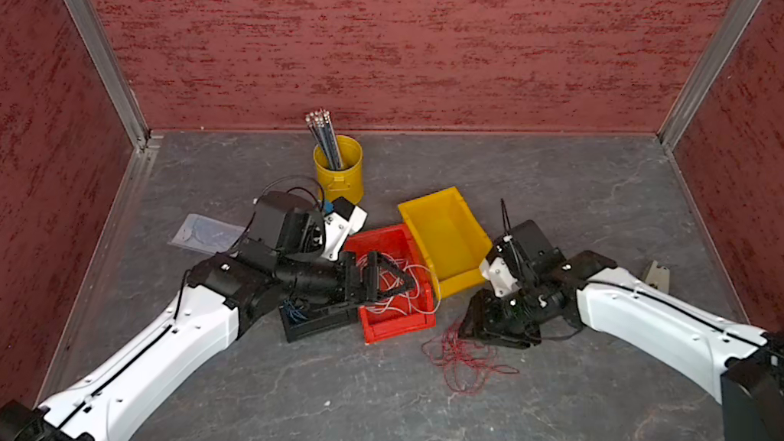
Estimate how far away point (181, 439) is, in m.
0.83
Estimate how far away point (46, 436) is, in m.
0.44
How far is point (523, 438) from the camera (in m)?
0.83
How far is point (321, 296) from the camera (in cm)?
68.6
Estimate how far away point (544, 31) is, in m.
1.06
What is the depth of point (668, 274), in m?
0.99
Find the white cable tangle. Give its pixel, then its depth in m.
(413, 373), 0.895 m
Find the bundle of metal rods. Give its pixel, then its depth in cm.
(320, 121), 101.1 cm
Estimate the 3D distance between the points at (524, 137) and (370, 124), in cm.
34.5
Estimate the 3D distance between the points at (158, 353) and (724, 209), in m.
1.06
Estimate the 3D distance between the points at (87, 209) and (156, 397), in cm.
68.9
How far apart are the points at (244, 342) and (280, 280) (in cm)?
35.5
